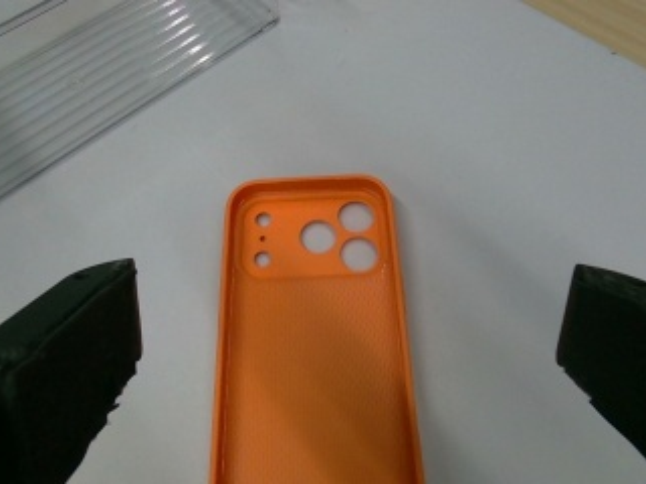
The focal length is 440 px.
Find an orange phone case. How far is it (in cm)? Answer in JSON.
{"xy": [317, 333], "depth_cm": 18.8}
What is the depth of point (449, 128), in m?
0.233
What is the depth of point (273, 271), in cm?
20.2
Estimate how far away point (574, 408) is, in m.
0.168
